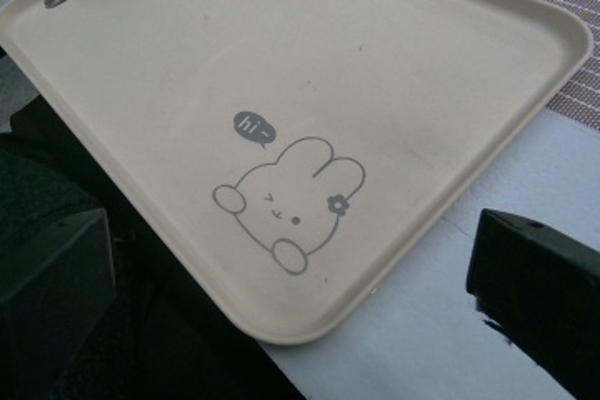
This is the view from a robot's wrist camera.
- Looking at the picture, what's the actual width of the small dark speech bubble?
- 0.7 in.
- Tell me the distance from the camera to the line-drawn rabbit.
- 7.7 in.
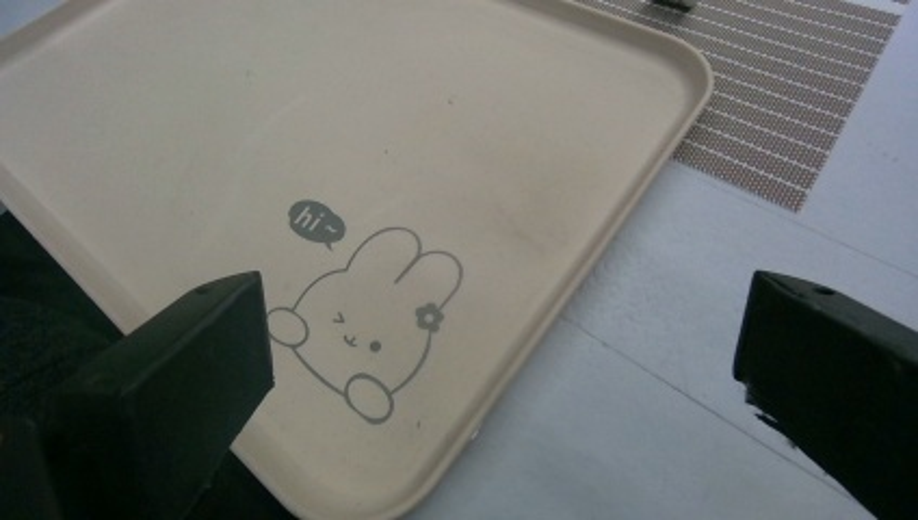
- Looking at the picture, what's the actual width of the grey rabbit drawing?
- 2.7 in.
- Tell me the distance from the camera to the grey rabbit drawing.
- 7.5 in.
